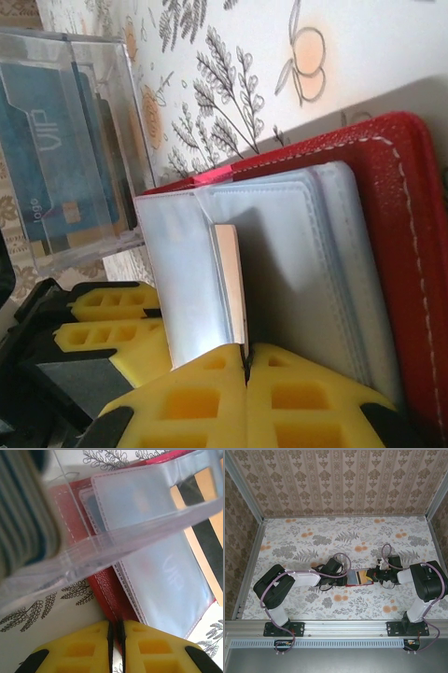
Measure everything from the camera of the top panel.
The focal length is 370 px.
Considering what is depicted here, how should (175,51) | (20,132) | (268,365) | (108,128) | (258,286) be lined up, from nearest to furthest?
(268,365), (258,286), (175,51), (20,132), (108,128)

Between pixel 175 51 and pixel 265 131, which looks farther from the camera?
pixel 175 51

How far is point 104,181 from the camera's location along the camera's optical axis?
19.5 cm

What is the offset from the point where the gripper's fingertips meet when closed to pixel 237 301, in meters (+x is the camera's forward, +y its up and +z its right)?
(0.003, 0.015, -0.002)

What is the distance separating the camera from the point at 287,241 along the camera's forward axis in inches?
3.23

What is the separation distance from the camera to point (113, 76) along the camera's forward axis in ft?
0.63

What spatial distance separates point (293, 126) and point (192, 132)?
0.06 metres

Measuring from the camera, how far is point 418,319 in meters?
0.06

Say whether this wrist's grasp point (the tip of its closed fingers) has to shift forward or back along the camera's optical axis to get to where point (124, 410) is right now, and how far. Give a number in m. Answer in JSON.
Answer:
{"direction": "back", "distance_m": 0.031}

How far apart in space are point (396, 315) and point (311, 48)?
52 mm

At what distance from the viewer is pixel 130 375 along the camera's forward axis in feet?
0.55

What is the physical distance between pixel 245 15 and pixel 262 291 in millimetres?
69

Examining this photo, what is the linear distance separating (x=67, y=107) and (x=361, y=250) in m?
0.17

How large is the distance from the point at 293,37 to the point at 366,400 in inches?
2.75

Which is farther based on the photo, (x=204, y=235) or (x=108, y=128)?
(x=108, y=128)

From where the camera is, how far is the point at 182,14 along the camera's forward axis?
116 millimetres

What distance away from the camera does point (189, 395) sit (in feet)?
0.23

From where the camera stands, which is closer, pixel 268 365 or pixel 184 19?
pixel 268 365

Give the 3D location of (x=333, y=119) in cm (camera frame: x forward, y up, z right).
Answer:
(6.8, 2.0, 2.1)

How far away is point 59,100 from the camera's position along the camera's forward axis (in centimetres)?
18.1

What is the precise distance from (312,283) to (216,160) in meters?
0.06

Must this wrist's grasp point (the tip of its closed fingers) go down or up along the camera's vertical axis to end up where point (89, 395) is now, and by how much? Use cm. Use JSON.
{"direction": "down", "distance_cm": 4.6}

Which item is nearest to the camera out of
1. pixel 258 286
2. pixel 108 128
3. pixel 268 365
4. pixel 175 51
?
pixel 268 365

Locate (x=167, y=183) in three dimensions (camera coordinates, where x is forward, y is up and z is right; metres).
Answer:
(0.179, 0.020, -0.027)

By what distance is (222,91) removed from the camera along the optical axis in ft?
0.34

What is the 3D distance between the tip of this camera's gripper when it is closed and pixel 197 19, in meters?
0.10

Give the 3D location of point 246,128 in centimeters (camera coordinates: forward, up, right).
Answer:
(9.8, 2.6, 0.6)
